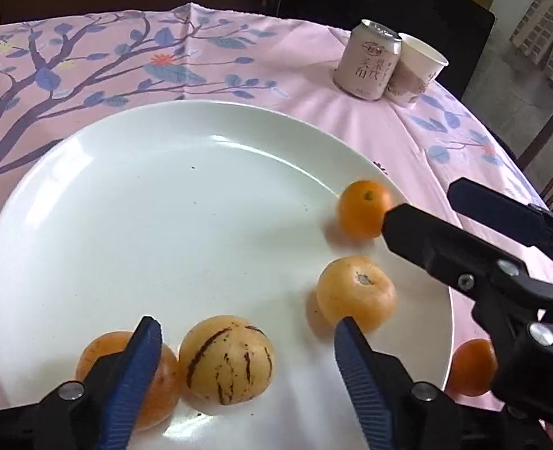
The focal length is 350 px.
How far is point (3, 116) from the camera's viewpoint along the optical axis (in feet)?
0.720

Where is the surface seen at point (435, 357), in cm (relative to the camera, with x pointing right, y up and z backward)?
(8.7, -7.0, -16.3)

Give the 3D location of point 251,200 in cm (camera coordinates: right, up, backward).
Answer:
(-1.7, 1.7, -22.8)

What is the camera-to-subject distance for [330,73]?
16.37 inches

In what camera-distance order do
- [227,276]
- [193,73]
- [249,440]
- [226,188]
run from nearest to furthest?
[249,440] → [227,276] → [226,188] → [193,73]

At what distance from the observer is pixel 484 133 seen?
427 mm

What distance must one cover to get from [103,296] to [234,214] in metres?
0.095

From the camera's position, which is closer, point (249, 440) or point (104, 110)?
point (249, 440)

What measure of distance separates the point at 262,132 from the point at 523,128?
1511mm

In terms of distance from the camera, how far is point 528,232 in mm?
136

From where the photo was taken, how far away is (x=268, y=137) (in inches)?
9.84

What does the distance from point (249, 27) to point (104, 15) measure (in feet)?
0.709

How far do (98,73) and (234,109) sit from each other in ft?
0.563

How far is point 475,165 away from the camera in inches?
14.34

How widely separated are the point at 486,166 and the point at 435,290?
0.268 m

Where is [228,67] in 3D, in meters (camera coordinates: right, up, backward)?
(-0.050, 0.175, -0.353)

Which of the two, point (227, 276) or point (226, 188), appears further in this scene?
point (226, 188)

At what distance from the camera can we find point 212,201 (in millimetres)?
218

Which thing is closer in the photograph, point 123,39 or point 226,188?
point 226,188

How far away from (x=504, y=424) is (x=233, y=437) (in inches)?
4.52

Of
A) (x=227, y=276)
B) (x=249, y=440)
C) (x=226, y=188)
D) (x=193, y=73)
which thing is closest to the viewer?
(x=249, y=440)

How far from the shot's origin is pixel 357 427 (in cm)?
14.7

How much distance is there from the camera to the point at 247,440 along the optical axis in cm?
13.5
